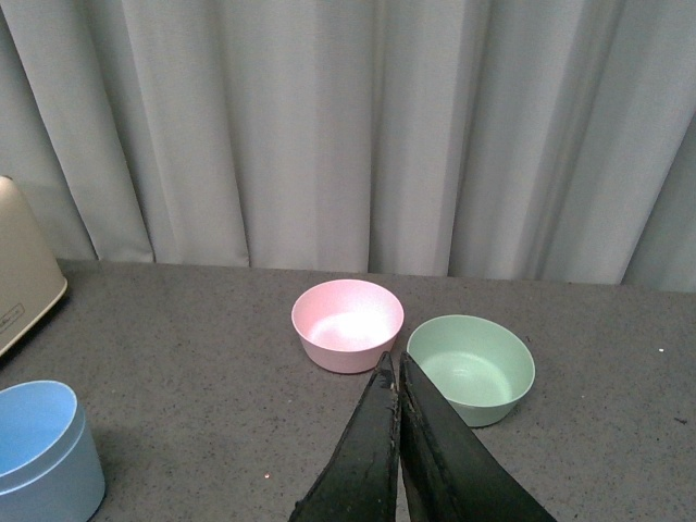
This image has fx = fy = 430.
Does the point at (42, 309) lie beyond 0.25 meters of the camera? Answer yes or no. yes
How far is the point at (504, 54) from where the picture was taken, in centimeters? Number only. 48.7
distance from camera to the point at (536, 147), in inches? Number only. 20.1
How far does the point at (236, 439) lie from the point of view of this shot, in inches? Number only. 15.1
